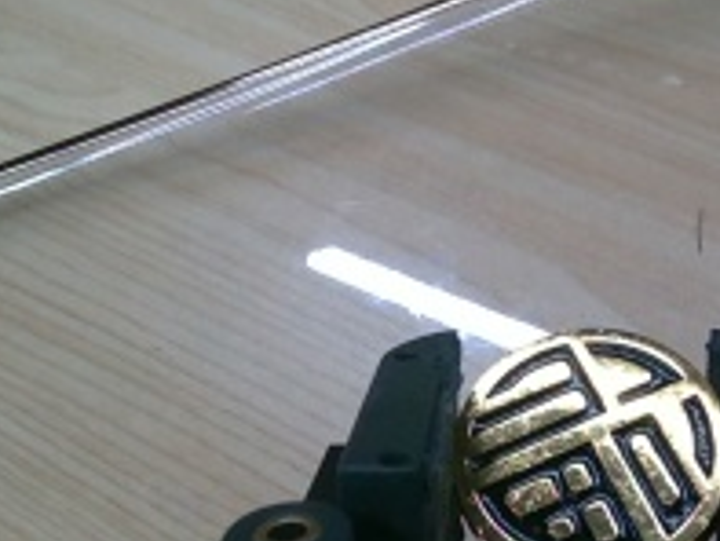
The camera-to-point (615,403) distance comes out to 8.5 cm.
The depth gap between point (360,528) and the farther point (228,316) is 9.4 cm.
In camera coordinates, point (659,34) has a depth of 19.0 cm.
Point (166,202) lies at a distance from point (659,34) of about 12.3 cm.
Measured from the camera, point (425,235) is 16.7 cm away.
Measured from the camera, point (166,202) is 18.9 cm away.
